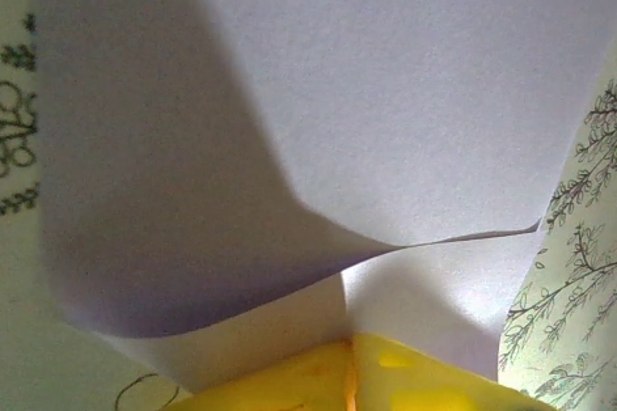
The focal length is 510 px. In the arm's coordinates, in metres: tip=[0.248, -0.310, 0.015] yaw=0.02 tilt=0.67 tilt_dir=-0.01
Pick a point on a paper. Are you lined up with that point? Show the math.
Paper: at (312, 60)
Spot straight below the gripper: (348, 357)
Error right in the image ≈ -0.006 m
Error up in the image ≈ 0.056 m
Image right, in the arm's axes = (cos(yaw), sin(yaw)) = (cos(0.02), sin(0.02)) = (1.000, 0.020)
Image up, in the arm's axes = (-sin(yaw), cos(yaw)) = (-0.020, 1.000)
Move = error right × image right + error up × image up = -0.006 × (1.000, 0.020) + 0.056 × (-0.020, 1.000) = (-0.007, 0.056) m
New position = tip + move = (0.248, -0.310) + (-0.007, 0.056) = (0.241, -0.254) m
Distance to move = √((-0.007)² + 0.056²) = 0.056 m
Lined up (within 0.02 m)? 0.056 ≥ 0.02, so no
